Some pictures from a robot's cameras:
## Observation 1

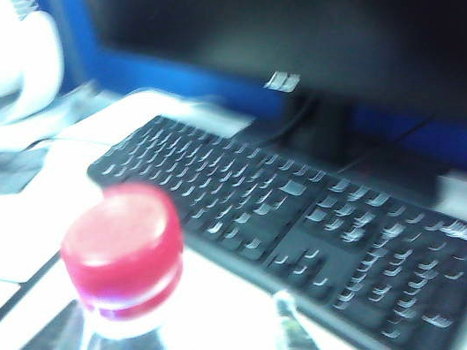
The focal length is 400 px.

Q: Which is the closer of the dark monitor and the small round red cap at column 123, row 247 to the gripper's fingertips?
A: the small round red cap
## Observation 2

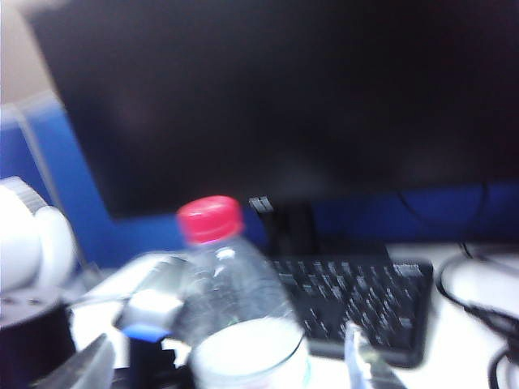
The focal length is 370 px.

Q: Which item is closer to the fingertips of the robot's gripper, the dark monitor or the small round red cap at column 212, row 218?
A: the small round red cap
